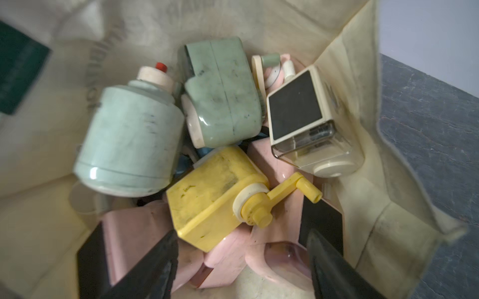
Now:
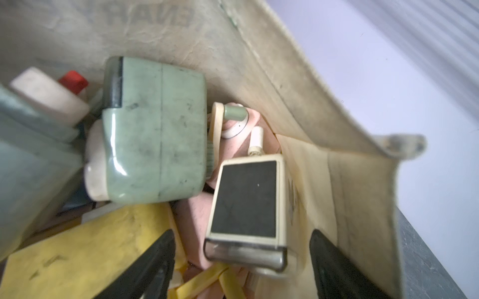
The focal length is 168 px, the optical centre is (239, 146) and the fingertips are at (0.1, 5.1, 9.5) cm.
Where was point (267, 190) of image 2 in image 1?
[307, 92]
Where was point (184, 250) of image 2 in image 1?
[261, 174]
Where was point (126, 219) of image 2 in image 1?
[219, 159]
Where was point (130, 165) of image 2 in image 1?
[211, 110]
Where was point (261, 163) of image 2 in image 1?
[297, 78]
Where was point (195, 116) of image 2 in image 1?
[241, 67]
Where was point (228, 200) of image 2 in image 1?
[279, 115]
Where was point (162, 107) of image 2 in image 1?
[218, 67]
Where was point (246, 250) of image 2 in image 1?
[304, 139]
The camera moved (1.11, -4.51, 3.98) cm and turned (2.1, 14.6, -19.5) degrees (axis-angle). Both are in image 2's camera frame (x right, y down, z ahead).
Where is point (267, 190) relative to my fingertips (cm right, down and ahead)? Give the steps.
Same point in image 1: (307, 92)
Lens distortion: small, but non-square pixels can throw off triangulation
Depth ≈ 10.1 cm
Right of the camera = (x - centre x) · depth / focal length = (267 - 239) · 10.1 / 168 = 1.7 cm
Down from the camera = (y - centre y) · depth / focal length = (190 - 146) · 10.1 / 168 = 2.6 cm
Offset = (right, down, depth) - fingertips = (1.7, 2.6, 10.1) - (0.1, 5.1, 9.5) = (1.6, -2.5, 0.6) cm
Between the fingers? no
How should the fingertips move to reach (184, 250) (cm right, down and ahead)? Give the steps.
Same point in image 1: (261, 174)
Lens distortion: small
With the camera's turn undone = (261, 174) rotated by (-2.1, -14.6, 19.5) degrees = (207, 179)
Disparity in y = 179 - 250 = -71 px
Pixels from centre = 179 - 146 = 33 px
Depth = (focal length · move down - pixels from centre · move ahead) / disparity = (168 · (-4.51) - 33 · 3.98) / (-71) = (-757.68 - 131.34) / (-71) = -889.02 / (-71) = 12.5 cm
Right of the camera ≈ -4.1 cm
Down from the camera ≈ 7.3 cm
Offset = (right, down, depth) - fingertips = (-4.1, 7.3, 12.5) - (0.1, 5.1, 9.5) = (-4.2, 2.2, 3.0) cm
Between the fingers? no
